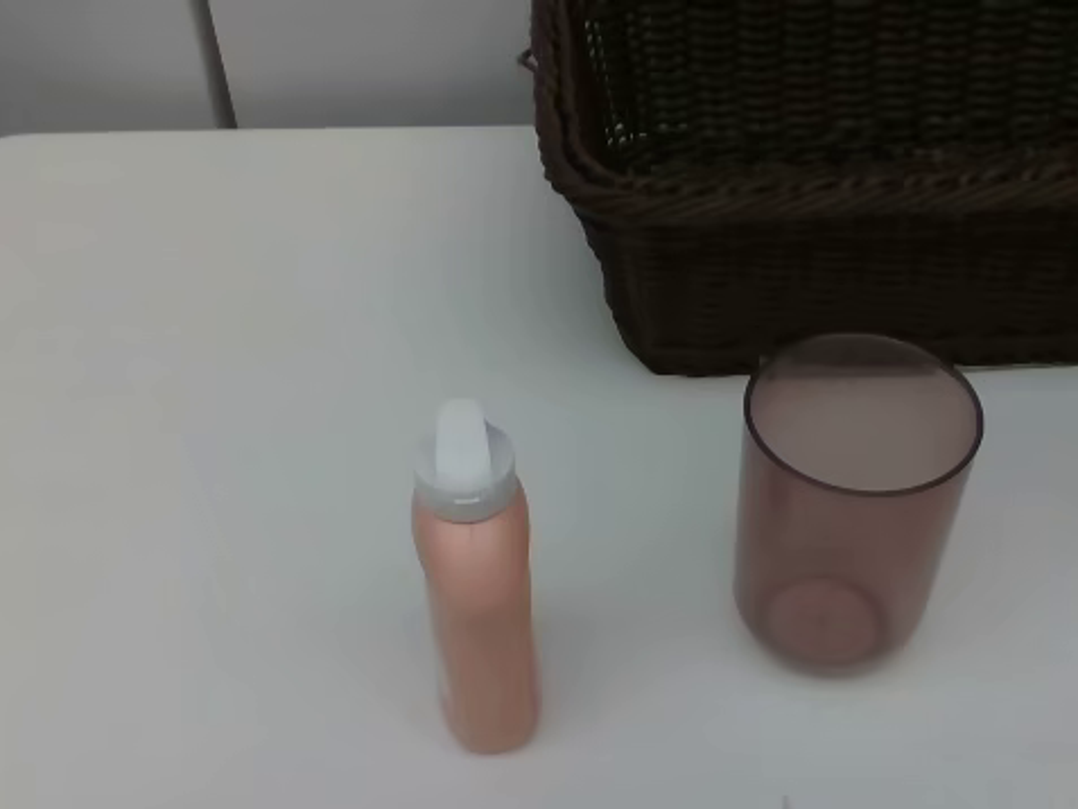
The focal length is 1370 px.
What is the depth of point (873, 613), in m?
0.428
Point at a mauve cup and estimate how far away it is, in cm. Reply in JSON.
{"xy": [864, 428], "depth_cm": 43.8}
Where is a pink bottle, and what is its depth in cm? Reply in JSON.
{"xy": [471, 514], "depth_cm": 37.2}
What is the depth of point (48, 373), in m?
0.556
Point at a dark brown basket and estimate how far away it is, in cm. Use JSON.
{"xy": [988, 181], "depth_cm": 46.5}
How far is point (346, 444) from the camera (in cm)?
53.1
